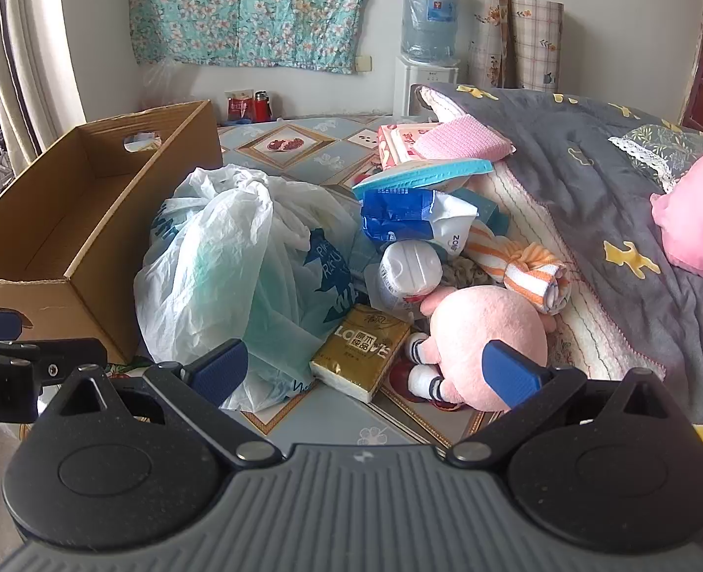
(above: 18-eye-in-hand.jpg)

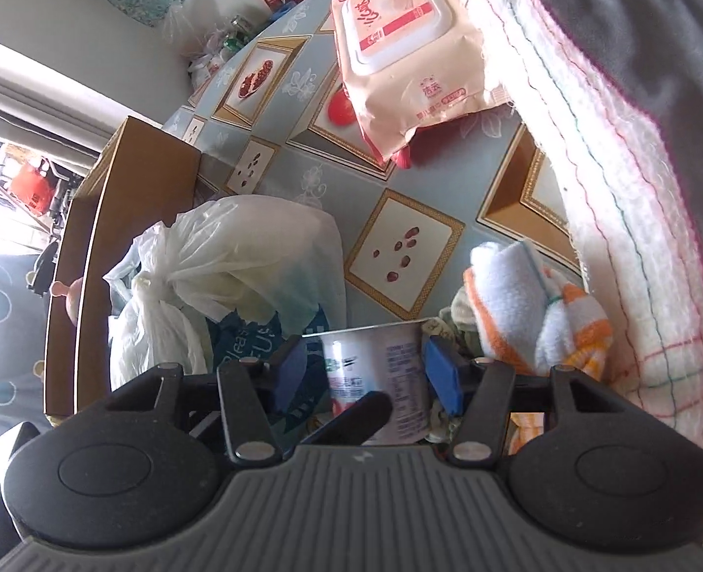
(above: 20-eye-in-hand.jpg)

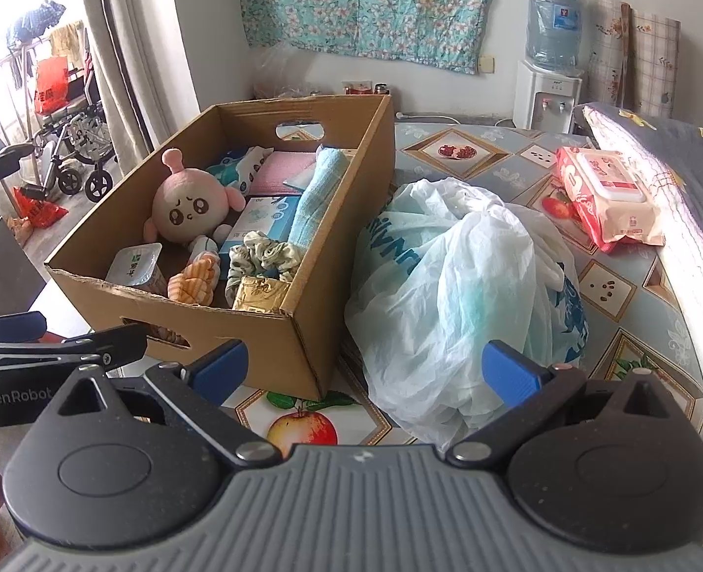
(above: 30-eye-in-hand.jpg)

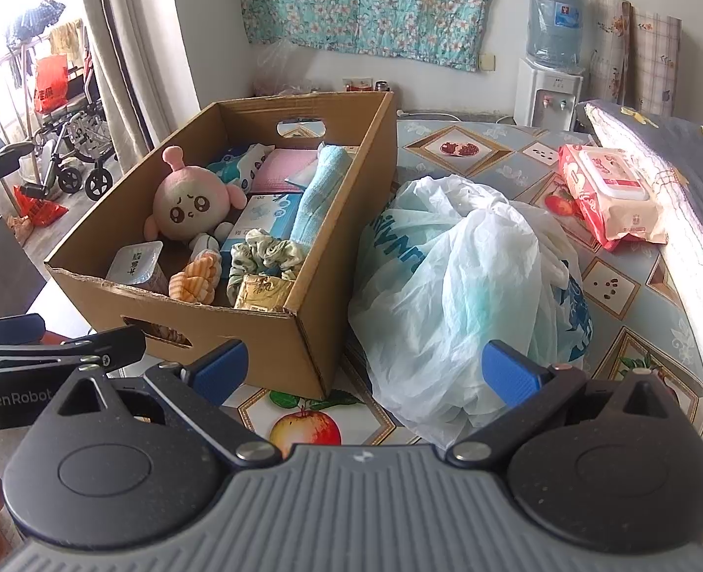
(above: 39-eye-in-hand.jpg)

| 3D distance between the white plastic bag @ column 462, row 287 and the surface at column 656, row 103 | 74 inches |
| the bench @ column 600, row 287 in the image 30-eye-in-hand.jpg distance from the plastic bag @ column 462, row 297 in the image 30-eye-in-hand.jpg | 9 inches |
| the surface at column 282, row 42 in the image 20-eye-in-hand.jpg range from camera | 15 inches |
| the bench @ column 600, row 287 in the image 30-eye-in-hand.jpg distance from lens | 13 inches |
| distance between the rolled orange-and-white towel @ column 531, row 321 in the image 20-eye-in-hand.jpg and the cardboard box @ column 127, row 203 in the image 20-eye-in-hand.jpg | 16 inches |
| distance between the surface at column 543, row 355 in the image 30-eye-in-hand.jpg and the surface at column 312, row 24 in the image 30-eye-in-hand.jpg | 75 inches |
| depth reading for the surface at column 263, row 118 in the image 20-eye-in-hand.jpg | 15 inches |
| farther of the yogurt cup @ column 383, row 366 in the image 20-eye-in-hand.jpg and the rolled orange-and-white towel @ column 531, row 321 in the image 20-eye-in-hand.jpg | the yogurt cup |
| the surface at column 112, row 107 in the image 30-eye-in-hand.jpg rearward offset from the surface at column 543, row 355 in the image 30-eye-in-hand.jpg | 43 inches |
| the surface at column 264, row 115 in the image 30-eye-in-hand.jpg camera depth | 20 inches |
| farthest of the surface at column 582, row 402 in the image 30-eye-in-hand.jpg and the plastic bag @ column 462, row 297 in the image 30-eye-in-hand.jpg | the plastic bag @ column 462, row 297 in the image 30-eye-in-hand.jpg |
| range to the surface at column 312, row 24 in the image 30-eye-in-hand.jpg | 60 inches |
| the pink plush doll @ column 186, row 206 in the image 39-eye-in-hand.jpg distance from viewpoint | 15 inches |
